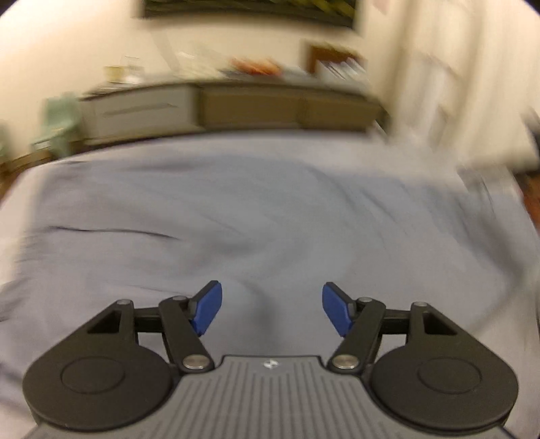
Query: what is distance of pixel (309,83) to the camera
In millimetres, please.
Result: 1232 millimetres.
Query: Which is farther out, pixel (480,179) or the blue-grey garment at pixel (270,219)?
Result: Pixel (480,179).
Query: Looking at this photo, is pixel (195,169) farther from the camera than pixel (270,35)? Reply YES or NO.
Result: NO.
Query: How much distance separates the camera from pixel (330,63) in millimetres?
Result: 1244 millimetres.
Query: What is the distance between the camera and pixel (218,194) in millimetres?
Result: 254 millimetres.
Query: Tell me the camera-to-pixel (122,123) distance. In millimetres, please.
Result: 1127 millimetres.
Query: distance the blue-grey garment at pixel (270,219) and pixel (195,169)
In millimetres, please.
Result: 118 millimetres.
